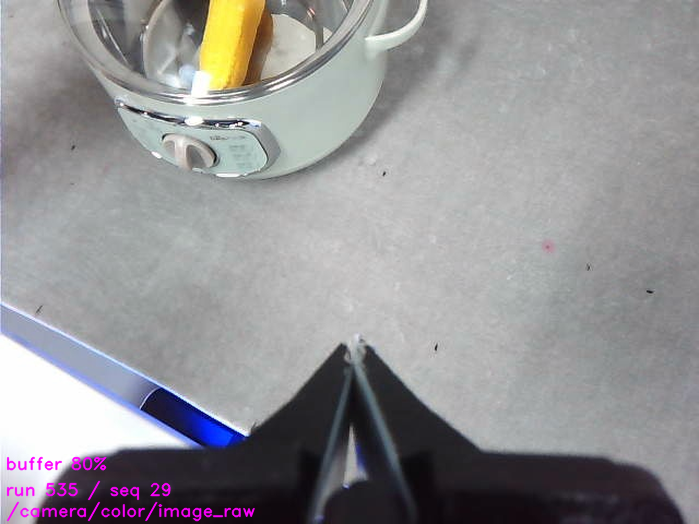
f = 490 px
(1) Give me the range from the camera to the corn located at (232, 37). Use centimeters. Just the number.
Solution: 39.8
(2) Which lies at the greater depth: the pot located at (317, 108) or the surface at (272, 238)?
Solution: surface at (272, 238)
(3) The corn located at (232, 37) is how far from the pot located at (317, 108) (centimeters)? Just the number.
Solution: 9.9
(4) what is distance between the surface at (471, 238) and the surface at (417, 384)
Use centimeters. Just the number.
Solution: 13.7
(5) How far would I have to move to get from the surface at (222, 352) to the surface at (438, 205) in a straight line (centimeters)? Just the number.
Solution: 23.1
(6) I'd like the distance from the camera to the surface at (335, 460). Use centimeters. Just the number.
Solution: 9.2
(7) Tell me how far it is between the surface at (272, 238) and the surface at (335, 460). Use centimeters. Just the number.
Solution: 36.8
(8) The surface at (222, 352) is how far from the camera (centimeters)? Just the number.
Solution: 42.0
